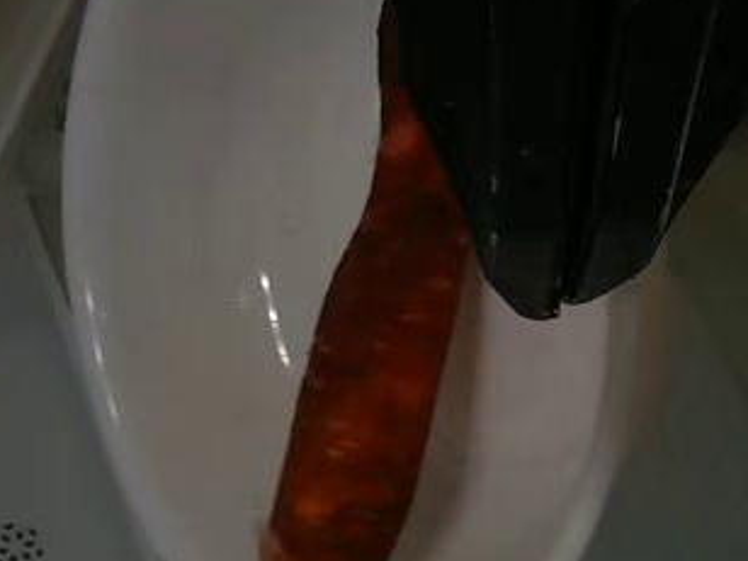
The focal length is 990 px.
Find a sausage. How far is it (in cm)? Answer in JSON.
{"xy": [392, 302], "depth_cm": 16.5}
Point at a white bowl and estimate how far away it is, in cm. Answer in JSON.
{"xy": [224, 95], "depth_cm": 22.0}
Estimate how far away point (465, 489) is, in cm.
19.4
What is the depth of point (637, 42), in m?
0.07
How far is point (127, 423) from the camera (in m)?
0.24
